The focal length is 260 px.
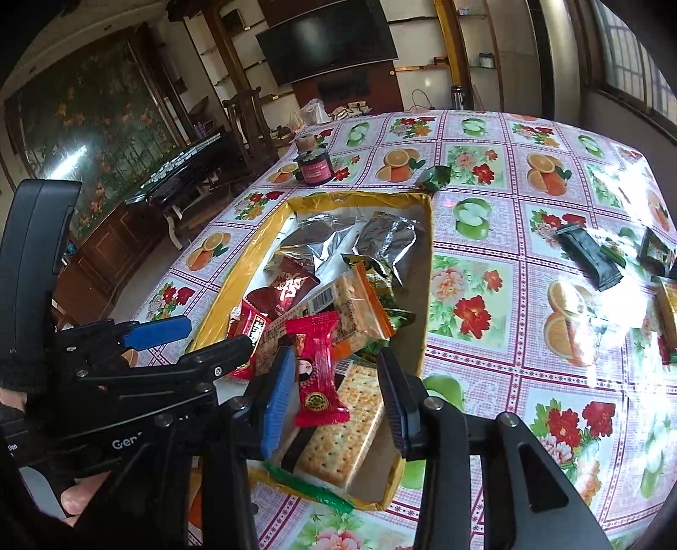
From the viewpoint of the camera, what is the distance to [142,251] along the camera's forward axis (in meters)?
2.274

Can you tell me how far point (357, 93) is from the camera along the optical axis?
6.250 feet

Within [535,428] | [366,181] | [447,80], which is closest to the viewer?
[535,428]

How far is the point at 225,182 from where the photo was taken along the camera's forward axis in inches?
59.15

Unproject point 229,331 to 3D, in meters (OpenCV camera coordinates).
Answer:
(-0.099, 0.042, 0.227)

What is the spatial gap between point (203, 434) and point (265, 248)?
248 mm

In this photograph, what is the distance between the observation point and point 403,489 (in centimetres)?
12.7

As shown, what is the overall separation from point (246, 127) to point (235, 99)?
0.692 feet

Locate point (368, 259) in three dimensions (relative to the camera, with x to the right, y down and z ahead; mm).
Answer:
(29, -23, 224)

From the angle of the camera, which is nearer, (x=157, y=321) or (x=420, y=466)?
(x=420, y=466)

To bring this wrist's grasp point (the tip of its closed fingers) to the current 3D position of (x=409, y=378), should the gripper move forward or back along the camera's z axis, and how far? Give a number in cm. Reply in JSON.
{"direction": "back", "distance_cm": 3.7}

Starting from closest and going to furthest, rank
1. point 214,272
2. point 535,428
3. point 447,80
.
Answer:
point 535,428 → point 214,272 → point 447,80

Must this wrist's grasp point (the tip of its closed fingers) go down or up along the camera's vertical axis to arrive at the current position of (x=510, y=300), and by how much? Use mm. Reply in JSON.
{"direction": "up", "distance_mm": 24}

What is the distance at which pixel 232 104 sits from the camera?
114.4cm

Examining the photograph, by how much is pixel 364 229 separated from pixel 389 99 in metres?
2.287

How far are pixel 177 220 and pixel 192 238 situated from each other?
67.5 cm

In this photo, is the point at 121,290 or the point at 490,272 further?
the point at 121,290

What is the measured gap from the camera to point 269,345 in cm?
20.5

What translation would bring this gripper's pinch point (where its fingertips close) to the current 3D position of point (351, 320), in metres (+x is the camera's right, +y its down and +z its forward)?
(0.009, -0.015, 0.035)

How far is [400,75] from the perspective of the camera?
5.330 feet

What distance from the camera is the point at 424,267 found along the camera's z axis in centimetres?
22.5

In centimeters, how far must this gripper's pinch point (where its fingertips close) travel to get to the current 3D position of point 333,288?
7.0

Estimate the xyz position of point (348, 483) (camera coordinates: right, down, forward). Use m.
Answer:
(0.007, 0.104, 0.109)

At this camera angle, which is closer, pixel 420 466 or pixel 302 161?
pixel 420 466

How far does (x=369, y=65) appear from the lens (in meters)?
1.634

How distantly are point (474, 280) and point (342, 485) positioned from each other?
0.199 meters

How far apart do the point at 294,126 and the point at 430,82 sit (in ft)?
4.326
